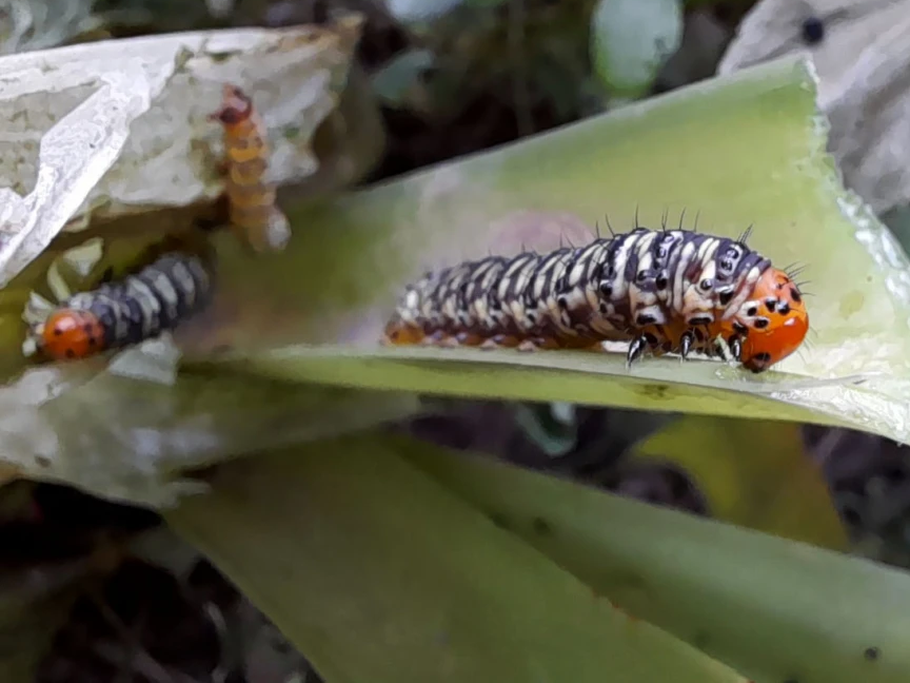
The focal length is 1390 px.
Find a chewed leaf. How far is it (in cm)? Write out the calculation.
Location: (556, 206)
Opposite edges: (221, 275), (904, 262)
Size in the image = sqrt((904 - 221)^2 + (275 - 262)^2) = 683 px
True size: about 5.9 cm
Distance = focal length * true size / size in the image = 1390 * 5.9 / 683 = 12.0 cm
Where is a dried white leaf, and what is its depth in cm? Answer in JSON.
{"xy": [902, 63], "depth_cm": 14.2}
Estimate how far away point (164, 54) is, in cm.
12.2
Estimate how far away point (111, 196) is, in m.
0.12
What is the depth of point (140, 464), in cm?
11.8
